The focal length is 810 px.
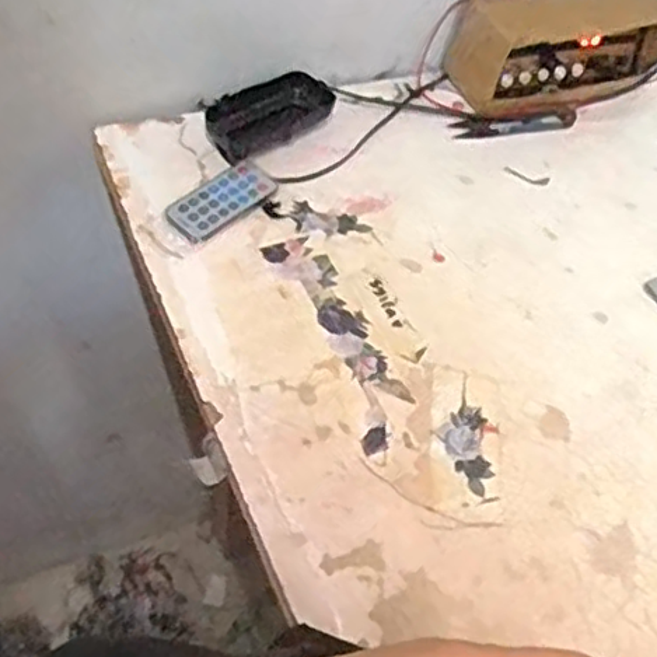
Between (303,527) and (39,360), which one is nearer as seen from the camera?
(303,527)

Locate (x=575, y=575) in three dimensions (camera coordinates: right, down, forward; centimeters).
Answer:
(14.1, 14.1, 46.3)

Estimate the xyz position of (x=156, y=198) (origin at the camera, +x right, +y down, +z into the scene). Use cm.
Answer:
(-12.7, -9.6, 59.8)

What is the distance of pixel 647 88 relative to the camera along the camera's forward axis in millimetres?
744

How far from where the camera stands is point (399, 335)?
1.818 feet

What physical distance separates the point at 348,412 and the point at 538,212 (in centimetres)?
24.5

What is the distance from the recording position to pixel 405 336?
554 millimetres

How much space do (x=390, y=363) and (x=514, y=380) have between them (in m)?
0.08

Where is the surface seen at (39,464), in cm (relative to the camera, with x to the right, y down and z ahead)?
(-34.6, 16.3, 95.8)

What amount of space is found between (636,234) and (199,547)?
0.84 m

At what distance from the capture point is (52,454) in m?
0.96

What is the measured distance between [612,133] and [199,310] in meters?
0.40

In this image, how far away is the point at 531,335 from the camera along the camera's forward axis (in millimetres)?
565

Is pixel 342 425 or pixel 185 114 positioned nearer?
pixel 342 425

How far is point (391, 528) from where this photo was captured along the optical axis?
467 millimetres

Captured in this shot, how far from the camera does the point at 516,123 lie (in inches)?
27.78

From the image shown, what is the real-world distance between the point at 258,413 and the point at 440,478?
0.12m

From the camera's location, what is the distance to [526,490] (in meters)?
0.49

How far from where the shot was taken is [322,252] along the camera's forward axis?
0.59 meters

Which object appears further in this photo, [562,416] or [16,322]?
[16,322]

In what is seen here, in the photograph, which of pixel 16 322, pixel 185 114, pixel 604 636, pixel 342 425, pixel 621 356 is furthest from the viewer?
pixel 16 322

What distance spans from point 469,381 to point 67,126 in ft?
1.21

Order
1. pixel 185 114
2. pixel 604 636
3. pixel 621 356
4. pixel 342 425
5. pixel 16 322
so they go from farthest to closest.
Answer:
pixel 16 322, pixel 185 114, pixel 621 356, pixel 342 425, pixel 604 636
